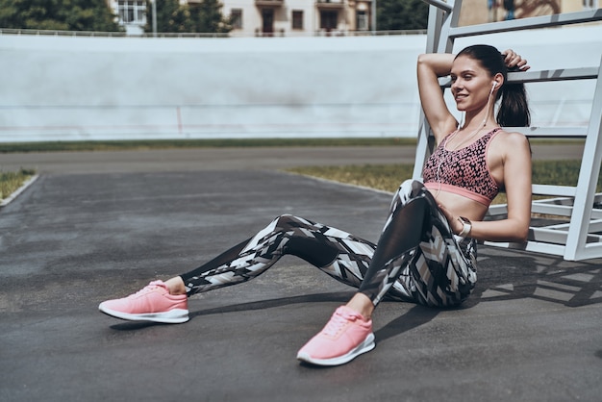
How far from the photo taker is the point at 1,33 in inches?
1432

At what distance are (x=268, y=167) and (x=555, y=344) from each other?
474 inches

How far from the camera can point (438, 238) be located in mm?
3090

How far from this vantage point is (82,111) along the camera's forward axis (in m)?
34.6

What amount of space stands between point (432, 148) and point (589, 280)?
1129mm

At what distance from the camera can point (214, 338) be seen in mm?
3176

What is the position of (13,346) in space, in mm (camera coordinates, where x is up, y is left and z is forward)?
(-588, 1159, 3104)

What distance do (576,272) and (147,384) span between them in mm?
2841

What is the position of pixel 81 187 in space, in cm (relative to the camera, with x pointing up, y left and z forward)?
(20, 316, 1107)

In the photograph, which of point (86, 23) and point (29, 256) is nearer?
point (29, 256)

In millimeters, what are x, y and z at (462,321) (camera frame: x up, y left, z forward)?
(-529, -706, 3371)

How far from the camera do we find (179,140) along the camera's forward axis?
1185 inches

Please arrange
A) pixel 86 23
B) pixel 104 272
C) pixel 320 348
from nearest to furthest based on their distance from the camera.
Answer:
pixel 320 348 → pixel 104 272 → pixel 86 23

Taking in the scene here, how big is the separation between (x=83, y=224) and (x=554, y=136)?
15.5 ft

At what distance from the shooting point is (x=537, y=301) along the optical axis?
3779 millimetres

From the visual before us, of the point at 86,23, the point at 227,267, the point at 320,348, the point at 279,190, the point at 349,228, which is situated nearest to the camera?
the point at 320,348

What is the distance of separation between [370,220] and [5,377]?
4.64 m

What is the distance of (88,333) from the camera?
3299 mm

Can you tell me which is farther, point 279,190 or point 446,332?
point 279,190

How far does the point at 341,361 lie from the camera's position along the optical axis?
109 inches

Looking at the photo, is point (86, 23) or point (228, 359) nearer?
point (228, 359)

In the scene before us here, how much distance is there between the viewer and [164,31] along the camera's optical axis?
159 feet

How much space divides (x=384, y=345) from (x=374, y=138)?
28.4 metres
